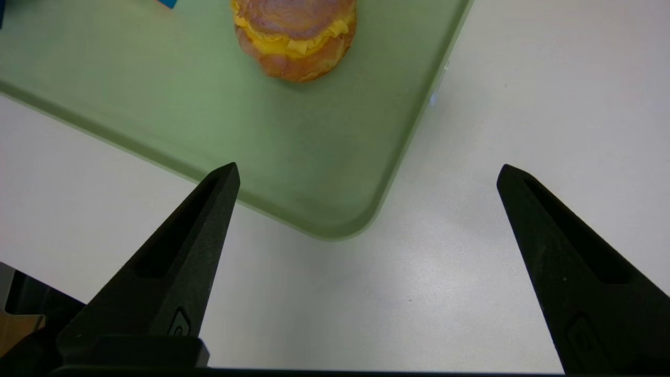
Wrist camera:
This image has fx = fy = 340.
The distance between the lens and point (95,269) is 0.276 m.
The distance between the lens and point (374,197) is 0.236 m.
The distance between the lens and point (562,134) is 0.215 m.
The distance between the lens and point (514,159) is 0.221 m.
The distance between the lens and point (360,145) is 0.232 m.
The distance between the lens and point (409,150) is 0.229 m.
